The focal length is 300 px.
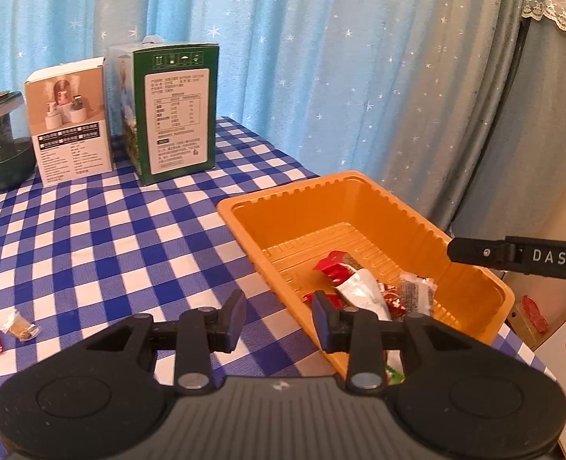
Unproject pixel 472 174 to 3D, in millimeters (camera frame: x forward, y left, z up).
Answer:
(1043, -794, 227)

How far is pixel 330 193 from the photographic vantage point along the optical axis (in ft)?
1.23

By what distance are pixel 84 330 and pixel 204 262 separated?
150 mm

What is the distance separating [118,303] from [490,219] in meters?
1.20

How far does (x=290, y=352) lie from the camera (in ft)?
0.81

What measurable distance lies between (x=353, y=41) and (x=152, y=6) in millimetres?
532

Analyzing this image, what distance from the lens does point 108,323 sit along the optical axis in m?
0.23

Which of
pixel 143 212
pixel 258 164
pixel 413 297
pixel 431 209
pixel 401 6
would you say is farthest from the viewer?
pixel 431 209

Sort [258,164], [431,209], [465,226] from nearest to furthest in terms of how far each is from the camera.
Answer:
1. [258,164]
2. [465,226]
3. [431,209]

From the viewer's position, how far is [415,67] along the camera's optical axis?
2.716 feet

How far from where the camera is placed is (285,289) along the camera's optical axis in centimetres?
22.4

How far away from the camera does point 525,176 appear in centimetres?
78.1

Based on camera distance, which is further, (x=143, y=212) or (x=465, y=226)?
(x=465, y=226)

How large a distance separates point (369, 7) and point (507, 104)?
0.64 m

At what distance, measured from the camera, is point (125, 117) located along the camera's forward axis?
39.0cm

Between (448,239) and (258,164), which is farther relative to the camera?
(258,164)

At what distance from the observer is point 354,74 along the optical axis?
2.432 ft

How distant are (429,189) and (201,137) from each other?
38.93 inches

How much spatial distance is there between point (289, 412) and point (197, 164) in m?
0.44

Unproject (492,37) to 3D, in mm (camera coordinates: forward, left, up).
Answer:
(696, -769, 693)

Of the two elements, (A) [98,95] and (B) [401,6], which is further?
(B) [401,6]

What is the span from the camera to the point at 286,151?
2.838ft

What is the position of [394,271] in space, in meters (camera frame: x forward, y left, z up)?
(0.346, -0.138, -0.052)
